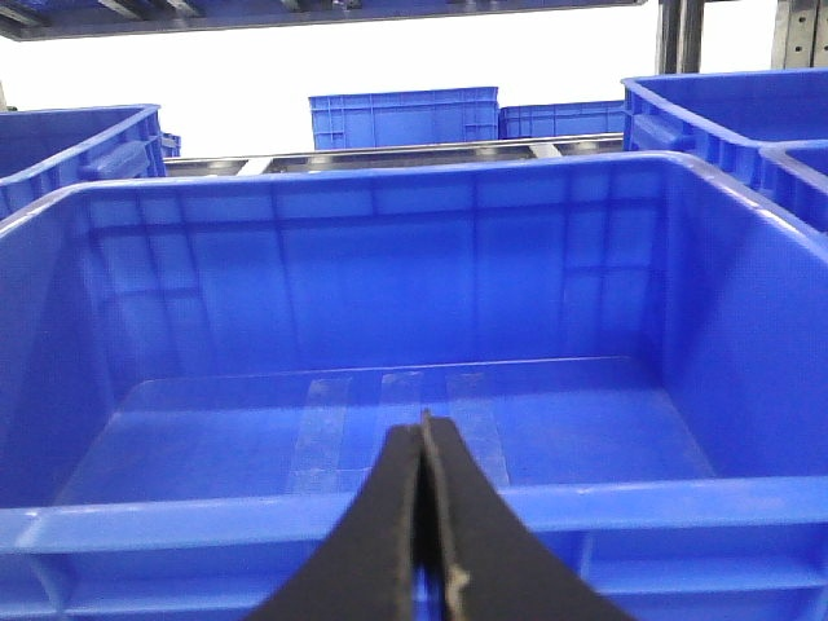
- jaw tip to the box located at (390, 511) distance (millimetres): 34
